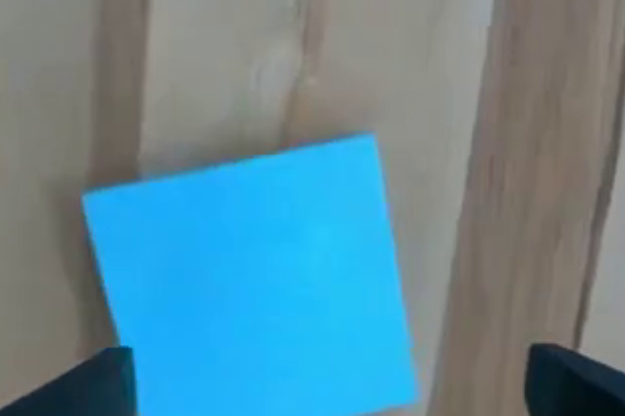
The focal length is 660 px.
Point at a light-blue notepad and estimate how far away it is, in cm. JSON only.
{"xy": [246, 248], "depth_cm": 16.8}
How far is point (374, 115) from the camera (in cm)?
17.1
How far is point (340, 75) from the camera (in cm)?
16.8
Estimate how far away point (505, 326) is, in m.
0.188
